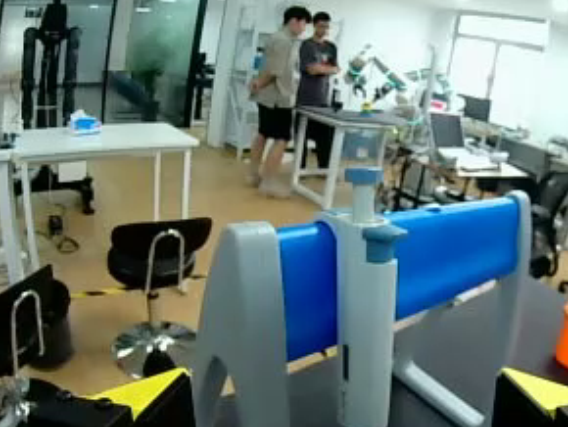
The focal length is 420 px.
Q1. Say how far the surface at x=118, y=194 is from the surface at x=100, y=91. No need to be exact.
A1. 2.7 meters.

Q2. Is the surface at x=61, y=93 more remote from the camera than the surface at x=118, y=194?
A2. No.

Q3. Find the distance between the surface at x=521, y=124 and the camera. No need to be exact.
A3. 5.0 meters.

Q4. How far does the surface at x=100, y=91 lie from the point of view of this shot? No need to be exact.
A4. 5.1 meters.

Q5. Can you estimate how far the surface at x=281, y=87 is from the surface at x=316, y=167? No need to be exact.
A5. 1.4 meters.

Q6. What's the distance between the surface at x=220, y=24 and the surface at x=61, y=93? No need to be exact.
A6. 3.2 meters.

Q7. Does the surface at x=316, y=167 or the surface at x=220, y=24 sit farther from the camera?
A7. The surface at x=220, y=24.

